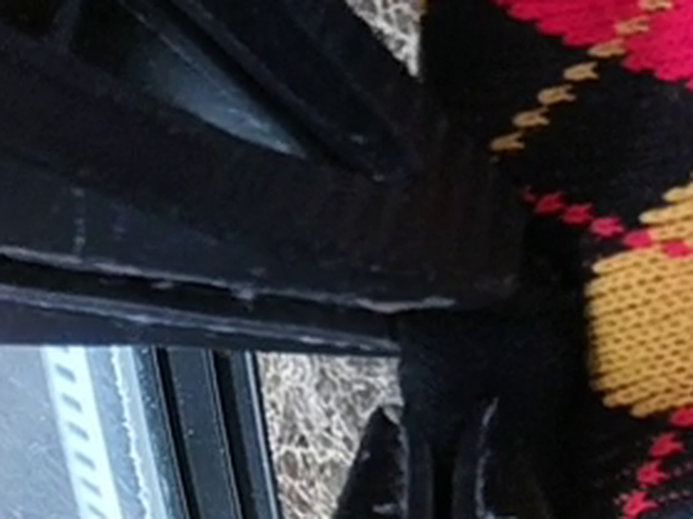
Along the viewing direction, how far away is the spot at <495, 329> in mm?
84
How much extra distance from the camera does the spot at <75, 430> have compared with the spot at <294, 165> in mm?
219
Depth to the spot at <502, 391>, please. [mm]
85
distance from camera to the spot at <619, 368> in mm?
86
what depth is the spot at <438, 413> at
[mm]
84
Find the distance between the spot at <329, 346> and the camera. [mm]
84
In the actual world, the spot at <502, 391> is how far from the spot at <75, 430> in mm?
240
